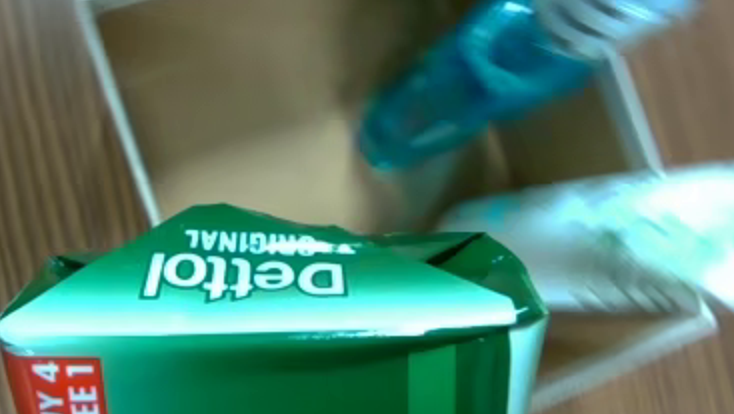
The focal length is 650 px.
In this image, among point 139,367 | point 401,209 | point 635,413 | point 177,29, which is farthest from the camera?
point 635,413

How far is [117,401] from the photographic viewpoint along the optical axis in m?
0.056

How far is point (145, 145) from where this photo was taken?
306 millimetres

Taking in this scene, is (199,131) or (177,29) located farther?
(199,131)

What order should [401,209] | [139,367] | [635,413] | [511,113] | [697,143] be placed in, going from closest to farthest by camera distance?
[139,367] < [511,113] < [401,209] < [635,413] < [697,143]

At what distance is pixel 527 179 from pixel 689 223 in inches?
6.90

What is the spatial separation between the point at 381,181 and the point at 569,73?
14.0 cm

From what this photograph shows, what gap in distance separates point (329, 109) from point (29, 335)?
0.286 meters

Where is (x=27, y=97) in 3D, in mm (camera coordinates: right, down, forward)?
(-162, -53, 294)

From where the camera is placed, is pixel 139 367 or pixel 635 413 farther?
pixel 635 413

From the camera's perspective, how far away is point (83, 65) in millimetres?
302

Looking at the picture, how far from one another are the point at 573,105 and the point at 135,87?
0.661 ft

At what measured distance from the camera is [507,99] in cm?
21.8

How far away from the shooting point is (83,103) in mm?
300

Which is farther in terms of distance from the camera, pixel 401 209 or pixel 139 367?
pixel 401 209

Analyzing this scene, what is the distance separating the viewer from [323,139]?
33.1cm

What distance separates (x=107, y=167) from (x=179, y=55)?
0.064 m

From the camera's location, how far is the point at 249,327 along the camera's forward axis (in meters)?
0.056

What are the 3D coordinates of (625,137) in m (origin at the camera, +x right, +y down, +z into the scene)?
(0.101, -0.028, 0.271)

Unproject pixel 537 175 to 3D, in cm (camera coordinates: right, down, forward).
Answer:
(8.4, -1.6, 34.0)

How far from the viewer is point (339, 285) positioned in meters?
0.063

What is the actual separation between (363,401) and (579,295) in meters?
0.153

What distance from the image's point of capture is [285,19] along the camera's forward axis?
0.306 metres
